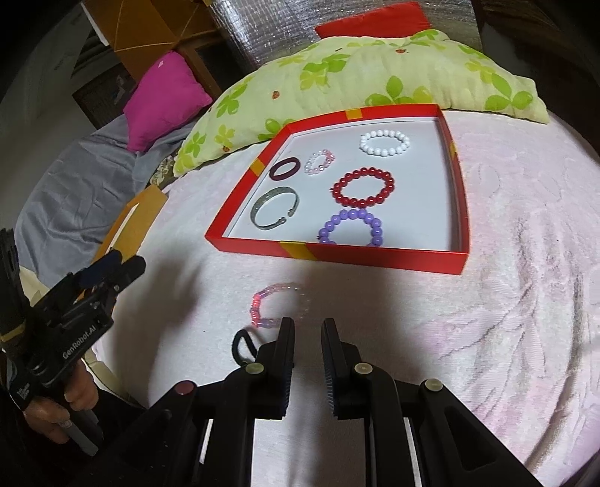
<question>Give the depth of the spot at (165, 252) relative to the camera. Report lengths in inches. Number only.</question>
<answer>13.7</answer>
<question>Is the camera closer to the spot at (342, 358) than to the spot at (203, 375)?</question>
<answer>Yes</answer>
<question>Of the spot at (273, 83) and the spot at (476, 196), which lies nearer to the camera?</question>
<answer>spot at (476, 196)</answer>
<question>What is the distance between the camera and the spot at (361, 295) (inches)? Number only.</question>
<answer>6.9</answer>
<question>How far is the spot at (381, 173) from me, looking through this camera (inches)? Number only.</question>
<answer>8.9</answer>
